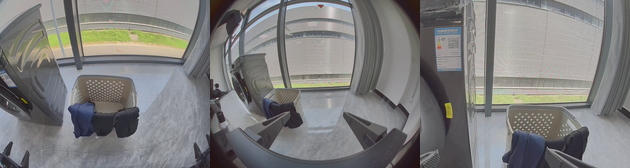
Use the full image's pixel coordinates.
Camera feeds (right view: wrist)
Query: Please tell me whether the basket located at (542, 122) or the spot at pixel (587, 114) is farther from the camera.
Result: the spot at pixel (587, 114)
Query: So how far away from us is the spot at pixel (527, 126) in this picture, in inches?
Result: ~27.7 inches
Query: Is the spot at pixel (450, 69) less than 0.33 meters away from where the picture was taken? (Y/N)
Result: Y
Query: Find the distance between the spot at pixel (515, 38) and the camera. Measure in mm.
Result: ~1052 millimeters
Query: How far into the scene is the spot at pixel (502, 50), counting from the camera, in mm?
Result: ~1040 millimeters
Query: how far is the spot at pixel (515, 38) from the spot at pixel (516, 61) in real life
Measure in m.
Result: ~0.219 meters
